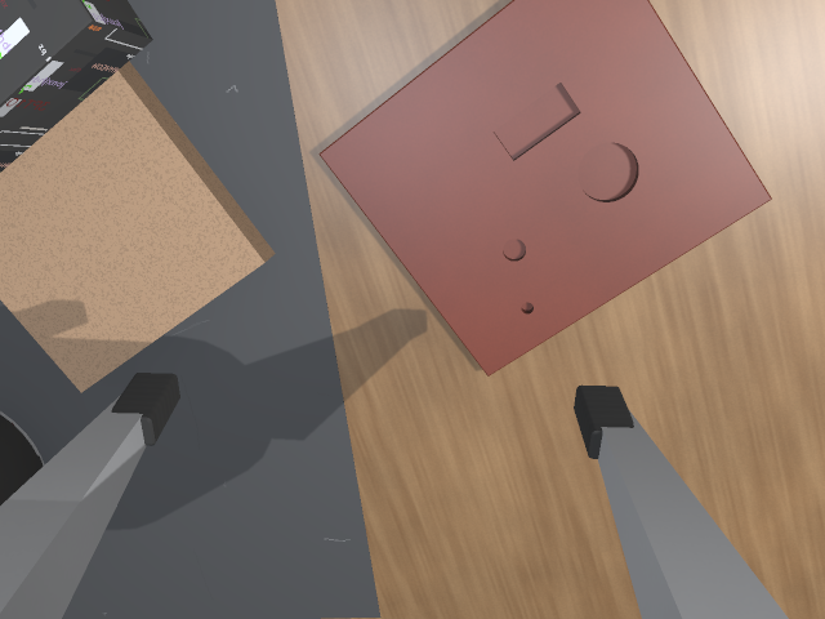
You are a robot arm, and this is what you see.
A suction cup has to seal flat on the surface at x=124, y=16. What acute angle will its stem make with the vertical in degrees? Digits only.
90

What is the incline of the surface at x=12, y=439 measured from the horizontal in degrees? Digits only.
90

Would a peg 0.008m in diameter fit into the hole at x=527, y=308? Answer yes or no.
No

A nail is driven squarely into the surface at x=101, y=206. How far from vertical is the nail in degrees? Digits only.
0

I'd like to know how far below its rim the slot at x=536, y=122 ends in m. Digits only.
0.004

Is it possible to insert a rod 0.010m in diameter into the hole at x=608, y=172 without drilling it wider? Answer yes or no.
Yes

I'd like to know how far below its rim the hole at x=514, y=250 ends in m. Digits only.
0.003

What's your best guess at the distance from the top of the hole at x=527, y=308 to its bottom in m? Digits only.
0.004

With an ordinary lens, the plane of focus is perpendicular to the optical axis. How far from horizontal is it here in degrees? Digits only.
20

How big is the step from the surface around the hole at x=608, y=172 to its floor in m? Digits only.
0.004

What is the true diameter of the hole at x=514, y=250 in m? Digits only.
0.008

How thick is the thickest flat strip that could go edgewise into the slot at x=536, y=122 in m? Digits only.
0.012

